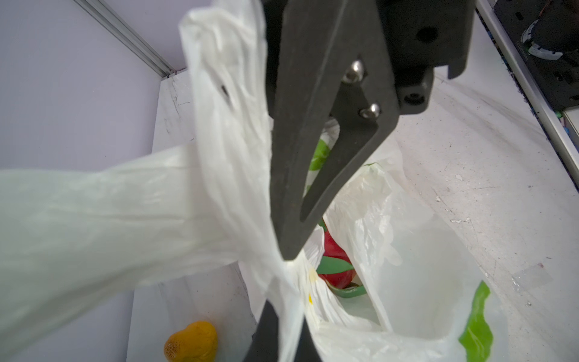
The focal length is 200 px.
What's the camera depth reading for the point at (495, 236)? Answer: 25.8 centimeters
what depth is the point at (481, 62) at Answer: 32.1 centimeters
What depth does the camera see the point at (370, 81) at? Answer: 6.8 centimeters
How far is the point at (151, 79) from where the picture was taken? Answer: 57.6 centimeters
Report the point-to-point distance between the point at (370, 81) and the point at (411, 71). Answer: 2.5 centimeters
What's the camera's distance to the point at (411, 71)? Answer: 8.0 centimeters
